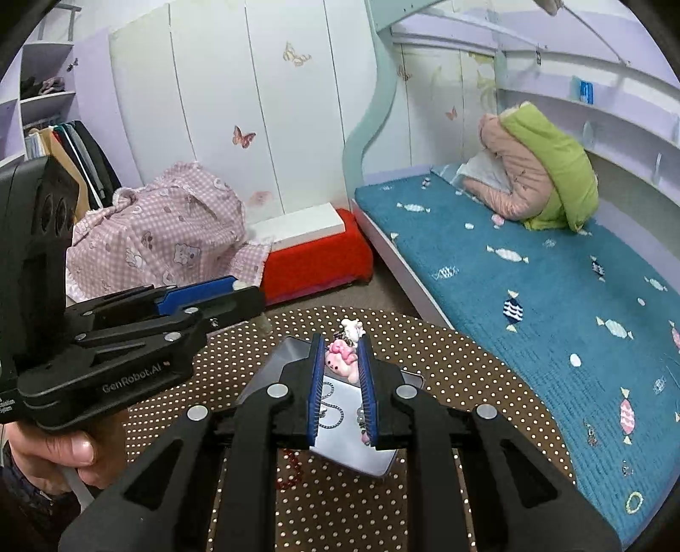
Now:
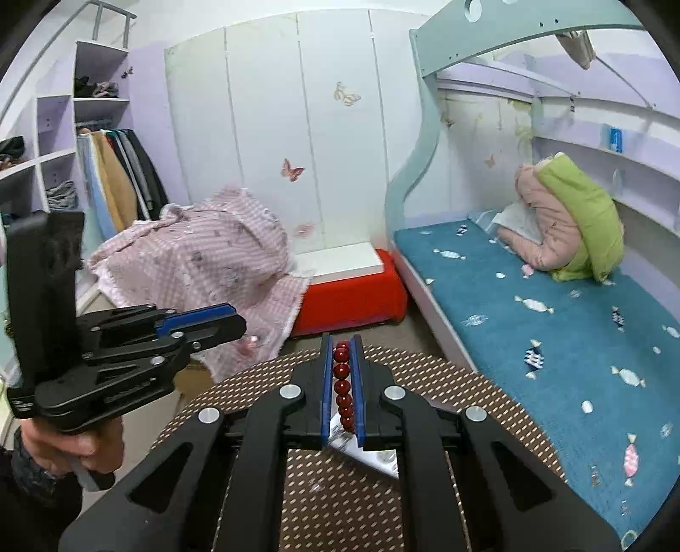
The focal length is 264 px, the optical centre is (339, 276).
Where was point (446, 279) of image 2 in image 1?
[412, 233]
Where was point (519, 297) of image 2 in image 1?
[491, 247]
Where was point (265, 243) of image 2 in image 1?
[219, 214]
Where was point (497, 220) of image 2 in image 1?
[462, 171]
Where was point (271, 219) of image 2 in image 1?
[224, 188]
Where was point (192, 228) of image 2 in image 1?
[141, 207]
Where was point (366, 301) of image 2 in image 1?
[331, 263]
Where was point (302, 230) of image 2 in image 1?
[258, 197]
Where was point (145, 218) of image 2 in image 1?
[98, 207]
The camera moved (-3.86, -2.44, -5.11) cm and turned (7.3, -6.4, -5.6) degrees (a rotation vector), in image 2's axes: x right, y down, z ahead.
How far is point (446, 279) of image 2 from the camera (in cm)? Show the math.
In image 1: (412, 233)
Lens distortion: small
Without the rotation = (412, 233) rotated by (-7.3, 6.4, 5.6) degrees = (446, 275)
Parallax in y = 275 - 279 = -4 px, too small to triangulate
Estimated depth ≈ 105.0 cm
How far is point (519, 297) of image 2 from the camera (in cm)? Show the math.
In image 1: (491, 247)
Lens distortion: too large to triangulate
Estimated depth ≈ 85.6 cm
